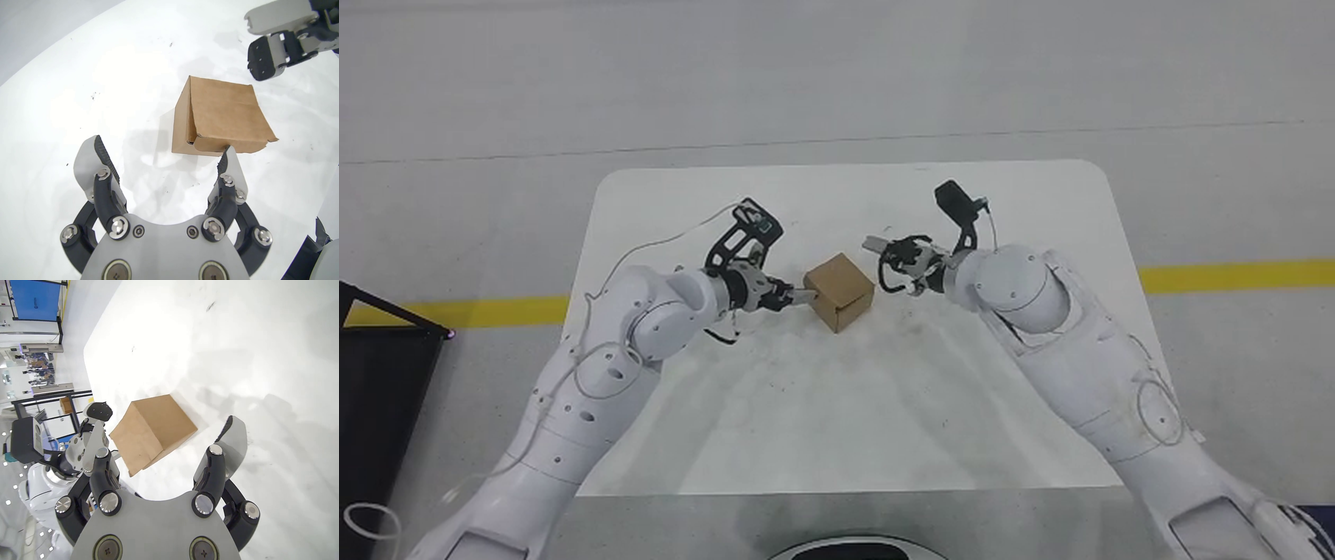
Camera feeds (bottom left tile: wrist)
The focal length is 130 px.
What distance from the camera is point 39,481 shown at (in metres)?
0.253

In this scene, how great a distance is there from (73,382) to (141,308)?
401.7 centimetres

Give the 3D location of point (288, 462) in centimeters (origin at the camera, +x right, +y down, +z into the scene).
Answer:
(13.8, 5.0, 12.4)

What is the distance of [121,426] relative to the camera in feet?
0.656

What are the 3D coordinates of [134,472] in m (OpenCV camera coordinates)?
(-0.042, 0.084, 0.187)

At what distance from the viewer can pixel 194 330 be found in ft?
0.543

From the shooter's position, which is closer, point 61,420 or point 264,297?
point 264,297

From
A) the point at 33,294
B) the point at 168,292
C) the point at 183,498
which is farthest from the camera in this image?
the point at 33,294

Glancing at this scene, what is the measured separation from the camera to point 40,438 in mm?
201

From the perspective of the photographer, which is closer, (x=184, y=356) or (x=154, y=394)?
(x=184, y=356)

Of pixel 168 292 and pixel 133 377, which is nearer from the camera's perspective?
pixel 168 292

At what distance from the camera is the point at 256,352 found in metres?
0.123

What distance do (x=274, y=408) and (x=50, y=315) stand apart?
180.51 inches

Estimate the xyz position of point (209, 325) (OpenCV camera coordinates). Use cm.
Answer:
(5.9, -11.1, 14.9)

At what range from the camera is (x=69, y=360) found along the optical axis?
3162 millimetres

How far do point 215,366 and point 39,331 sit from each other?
447.9cm

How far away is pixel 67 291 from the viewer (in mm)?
2442

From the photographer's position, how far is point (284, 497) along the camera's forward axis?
0.134 m

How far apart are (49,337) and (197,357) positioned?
450.1 cm

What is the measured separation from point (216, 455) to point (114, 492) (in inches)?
2.30

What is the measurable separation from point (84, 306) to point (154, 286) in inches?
112.05

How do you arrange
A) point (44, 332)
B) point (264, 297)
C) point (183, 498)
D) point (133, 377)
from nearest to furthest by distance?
point (183, 498) → point (264, 297) → point (133, 377) → point (44, 332)

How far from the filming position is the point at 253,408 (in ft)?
0.457
